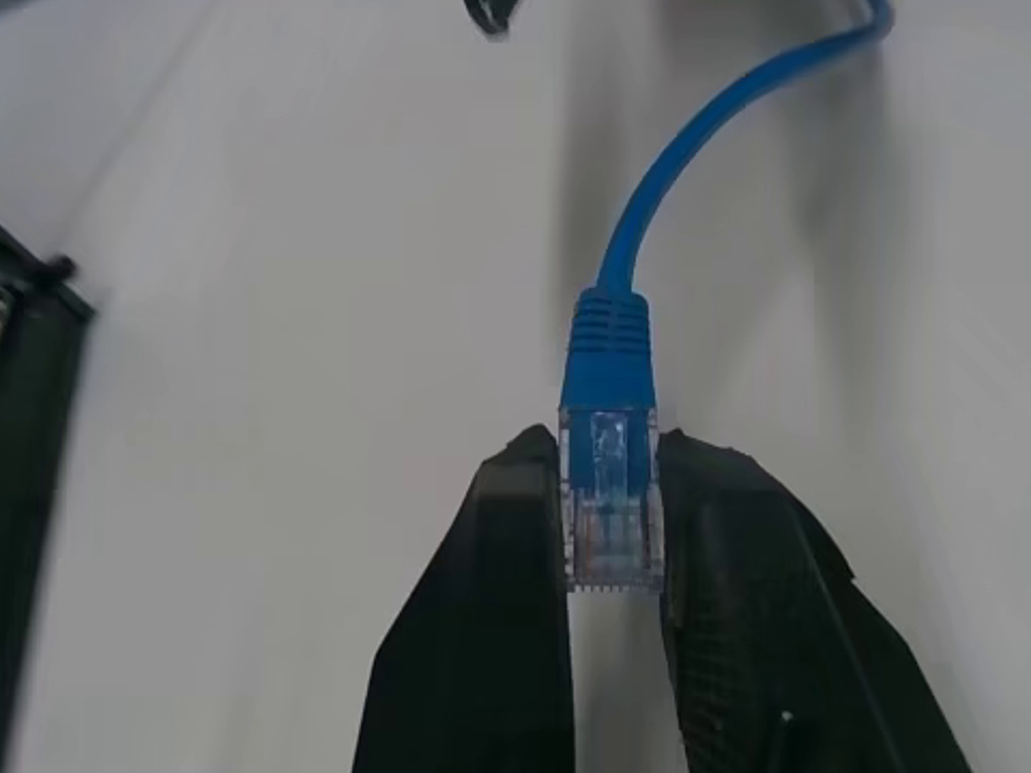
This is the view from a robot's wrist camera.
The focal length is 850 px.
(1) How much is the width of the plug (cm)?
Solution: 1.1 centimetres
